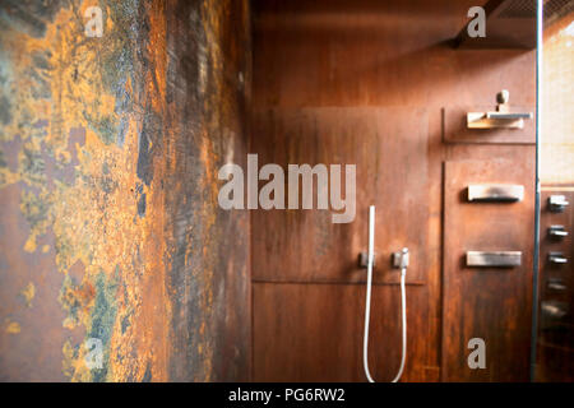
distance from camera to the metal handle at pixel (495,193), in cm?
123.4 cm.

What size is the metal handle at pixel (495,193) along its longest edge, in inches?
7.1 in.

